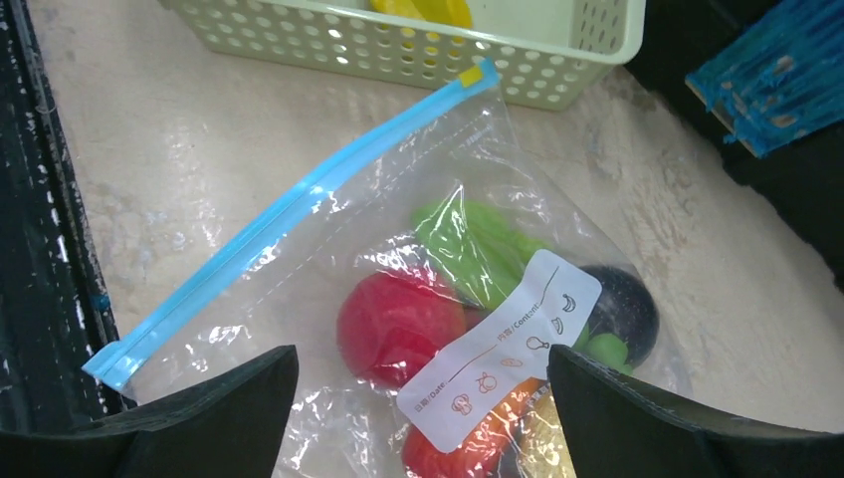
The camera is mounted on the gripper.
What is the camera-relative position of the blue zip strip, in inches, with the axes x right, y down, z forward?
[-4.8, 1.8, 6.8]
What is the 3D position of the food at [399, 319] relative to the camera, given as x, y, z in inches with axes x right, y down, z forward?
[-0.6, 1.5, 8.8]
